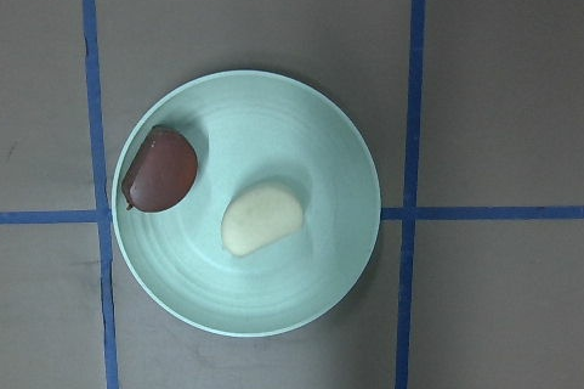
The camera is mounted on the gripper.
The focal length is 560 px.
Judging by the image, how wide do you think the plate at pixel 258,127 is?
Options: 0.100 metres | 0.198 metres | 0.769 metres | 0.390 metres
0.198 metres
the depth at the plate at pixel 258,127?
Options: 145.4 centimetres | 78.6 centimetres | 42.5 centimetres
42.5 centimetres
